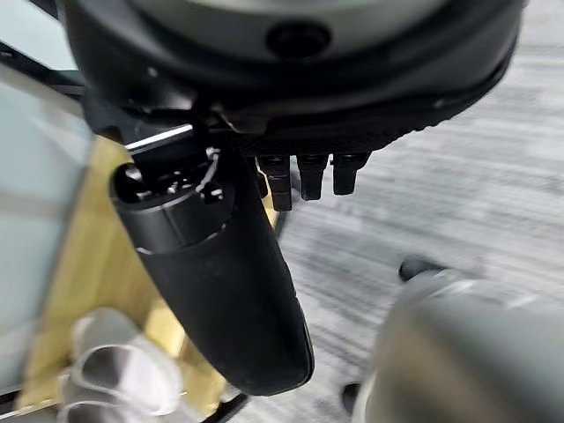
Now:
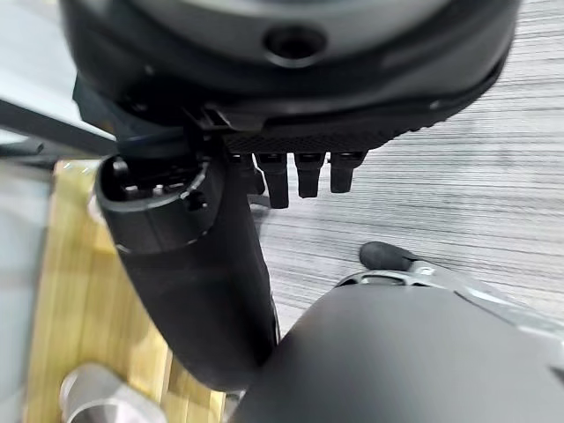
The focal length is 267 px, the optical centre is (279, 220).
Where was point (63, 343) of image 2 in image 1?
[85, 284]
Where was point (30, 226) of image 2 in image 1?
[75, 161]
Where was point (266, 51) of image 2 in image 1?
on the gripper
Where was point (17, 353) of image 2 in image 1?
[37, 286]
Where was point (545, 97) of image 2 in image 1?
out of view
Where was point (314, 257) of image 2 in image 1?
[339, 248]
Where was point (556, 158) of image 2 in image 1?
out of view
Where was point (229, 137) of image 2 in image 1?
on the gripper
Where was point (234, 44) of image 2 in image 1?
on the gripper
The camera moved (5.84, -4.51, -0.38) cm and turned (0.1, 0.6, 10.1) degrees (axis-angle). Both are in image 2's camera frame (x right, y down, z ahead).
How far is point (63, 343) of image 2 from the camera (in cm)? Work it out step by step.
Same point in image 1: (85, 284)
Lens distortion: small
Corrected for the turn = (85, 284) rotated by (-0.1, -0.6, -10.1) degrees = (95, 319)
Parallax in x = 95 - 63 = 32 px
Pixels from centre = 95 - 279 = -184 px
Depth = (focal length * move right - pixels from centre * move ahead) / parallax = (267 * 5.84 - (-184) * (-0.38)) / 32 = (1559.28 - 69.92) / 32 = 1489.36 / 32 = 46.5 cm
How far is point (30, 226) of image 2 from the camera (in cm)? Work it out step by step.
Same point in image 1: (75, 161)
Lens distortion: small
Corrected for the turn = (75, 161) rotated by (-0.1, -0.6, -10.1) degrees = (63, 198)
Parallax in x = 63 - 30 = 33 px
Pixels from centre = 63 - 279 = -216 px
Depth = (focal length * move right - pixels from centre * move ahead) / parallax = (267 * 5.84 - (-216) * (-0.38)) / 33 = (1559.28 - 82.08) / 33 = 1477.2 / 33 = 44.8 cm
